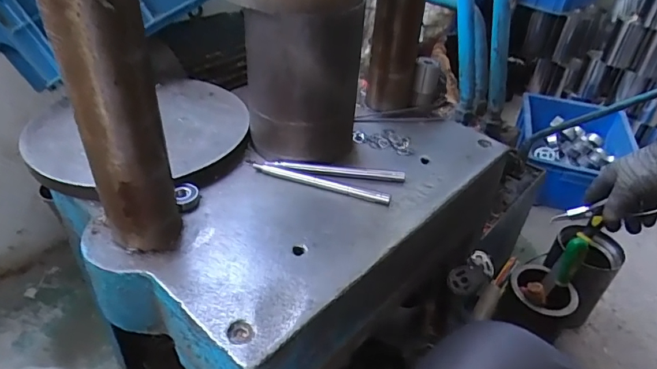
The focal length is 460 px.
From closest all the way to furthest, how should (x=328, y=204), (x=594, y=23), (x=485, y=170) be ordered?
(x=328, y=204) → (x=485, y=170) → (x=594, y=23)

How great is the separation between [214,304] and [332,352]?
13.4cm

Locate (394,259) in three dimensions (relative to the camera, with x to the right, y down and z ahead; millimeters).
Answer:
(67, 76, 464)

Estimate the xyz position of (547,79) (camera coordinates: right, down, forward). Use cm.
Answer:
(79.3, -38.0, 166.1)

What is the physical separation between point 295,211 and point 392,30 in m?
0.310

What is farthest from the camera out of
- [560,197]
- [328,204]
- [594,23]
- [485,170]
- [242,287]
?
[594,23]

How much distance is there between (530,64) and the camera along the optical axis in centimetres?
173.5

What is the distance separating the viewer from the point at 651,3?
49.62 inches

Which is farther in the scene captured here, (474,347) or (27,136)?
(27,136)

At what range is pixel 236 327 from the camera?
0.373 meters

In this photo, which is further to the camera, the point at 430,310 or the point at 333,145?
the point at 430,310

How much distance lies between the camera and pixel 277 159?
1.785 ft

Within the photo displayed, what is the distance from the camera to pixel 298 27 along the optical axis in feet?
1.465

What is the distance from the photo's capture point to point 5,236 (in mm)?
934

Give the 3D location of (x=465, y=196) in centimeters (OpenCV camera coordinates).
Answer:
(16.5, 1.5, 55.3)

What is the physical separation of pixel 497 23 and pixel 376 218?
0.389 meters

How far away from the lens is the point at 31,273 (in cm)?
97.6

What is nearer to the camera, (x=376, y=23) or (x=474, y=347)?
(x=474, y=347)

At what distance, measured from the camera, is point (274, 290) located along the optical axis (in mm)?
403

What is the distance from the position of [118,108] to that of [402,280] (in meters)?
0.342

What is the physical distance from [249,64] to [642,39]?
4.283ft

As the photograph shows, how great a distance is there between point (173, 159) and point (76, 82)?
0.191m

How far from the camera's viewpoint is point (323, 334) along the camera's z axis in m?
0.413
